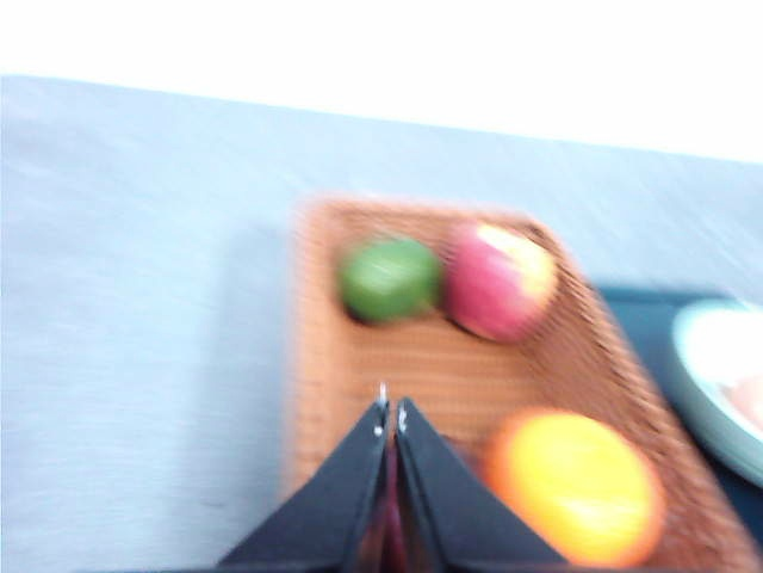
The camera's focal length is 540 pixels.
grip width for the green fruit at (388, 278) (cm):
7.1
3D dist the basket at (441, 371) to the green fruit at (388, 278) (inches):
2.8
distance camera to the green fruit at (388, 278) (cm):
35.2
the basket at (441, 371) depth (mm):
360
